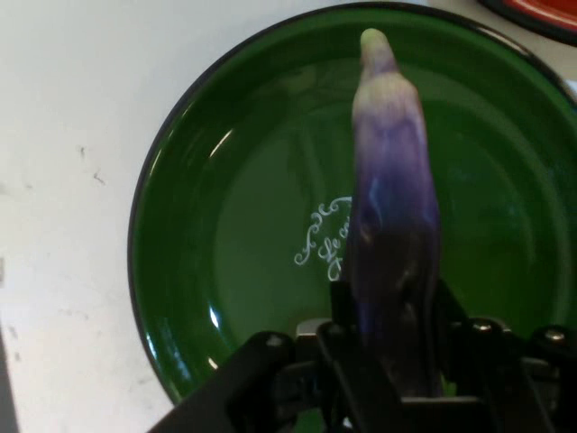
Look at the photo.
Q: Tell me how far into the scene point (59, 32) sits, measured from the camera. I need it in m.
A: roughly 0.331 m
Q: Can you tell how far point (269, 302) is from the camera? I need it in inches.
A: roughly 11.1 in
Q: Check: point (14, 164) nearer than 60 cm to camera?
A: yes
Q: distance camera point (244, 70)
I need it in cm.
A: roughly 25.8 cm
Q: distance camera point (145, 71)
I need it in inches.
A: roughly 12.2 in
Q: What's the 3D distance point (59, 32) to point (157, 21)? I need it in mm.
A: roughly 71 mm
